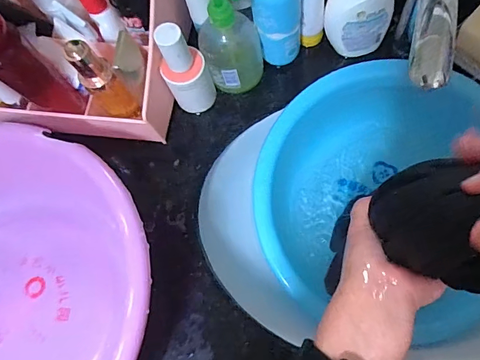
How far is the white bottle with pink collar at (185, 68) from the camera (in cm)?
45.2
